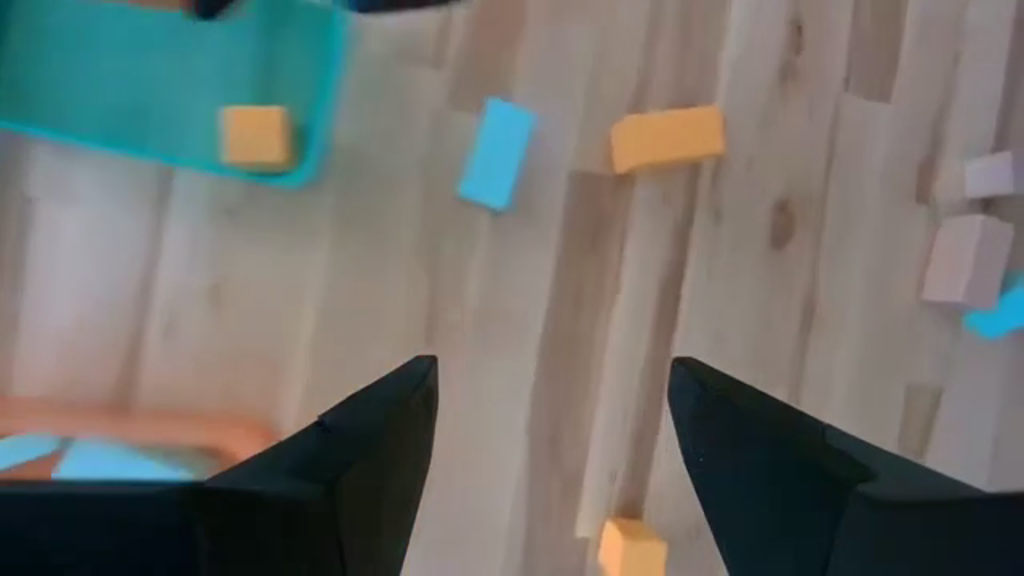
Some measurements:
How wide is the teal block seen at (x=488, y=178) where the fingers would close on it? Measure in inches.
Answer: 1.1 inches
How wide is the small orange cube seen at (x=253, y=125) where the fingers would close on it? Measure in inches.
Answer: 1.4 inches
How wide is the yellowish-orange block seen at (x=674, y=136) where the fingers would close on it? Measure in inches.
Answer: 1.2 inches
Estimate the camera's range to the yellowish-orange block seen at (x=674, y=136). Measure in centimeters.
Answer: 30.4 centimeters
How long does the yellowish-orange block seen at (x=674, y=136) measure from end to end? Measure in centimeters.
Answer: 6.7 centimeters
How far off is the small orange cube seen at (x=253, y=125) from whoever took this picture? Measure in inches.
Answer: 10.5 inches
